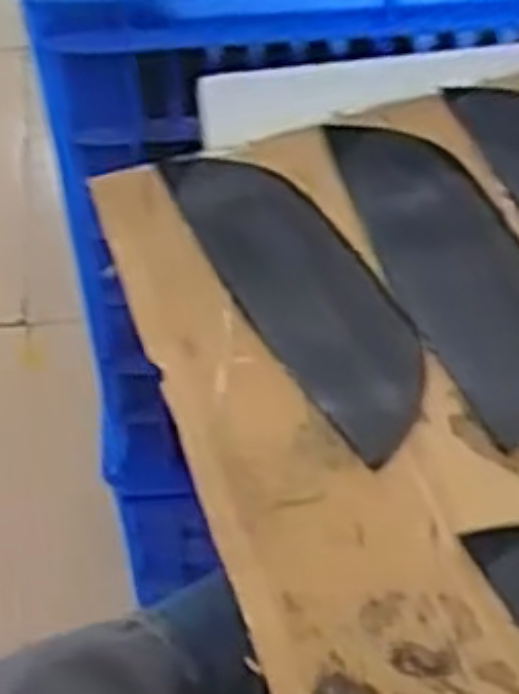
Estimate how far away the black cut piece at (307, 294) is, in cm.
42.3
